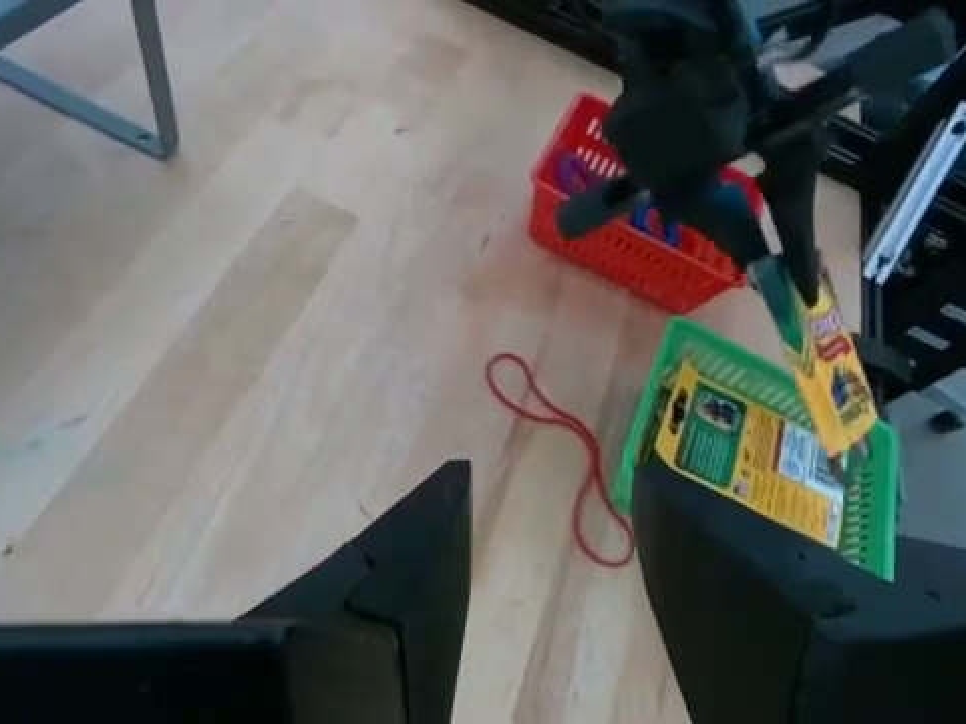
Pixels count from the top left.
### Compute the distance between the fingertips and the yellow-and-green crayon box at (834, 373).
Roughly 24.9 centimetres

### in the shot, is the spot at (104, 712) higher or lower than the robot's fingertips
Lower

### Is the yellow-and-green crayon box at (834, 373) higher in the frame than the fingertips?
Yes

